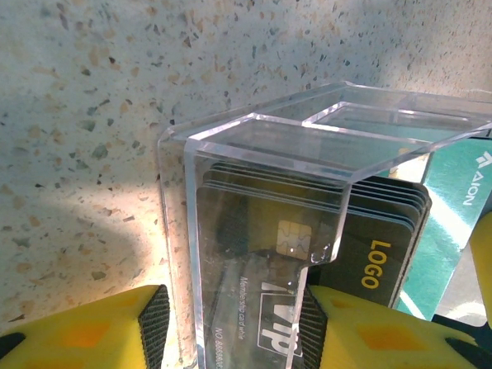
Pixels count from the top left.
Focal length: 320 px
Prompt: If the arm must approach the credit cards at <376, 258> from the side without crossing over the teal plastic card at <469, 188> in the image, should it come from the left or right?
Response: Left

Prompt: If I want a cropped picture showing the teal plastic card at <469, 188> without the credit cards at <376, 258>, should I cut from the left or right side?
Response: Left

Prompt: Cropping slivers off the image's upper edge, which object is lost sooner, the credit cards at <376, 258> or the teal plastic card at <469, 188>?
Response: The teal plastic card

